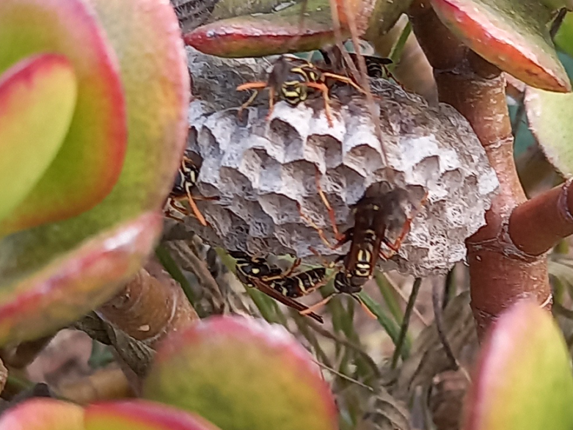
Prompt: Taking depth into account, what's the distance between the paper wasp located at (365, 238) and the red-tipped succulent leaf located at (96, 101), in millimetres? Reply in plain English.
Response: Somewhere around 74 mm.

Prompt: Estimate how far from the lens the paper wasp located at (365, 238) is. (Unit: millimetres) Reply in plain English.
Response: 209 mm.

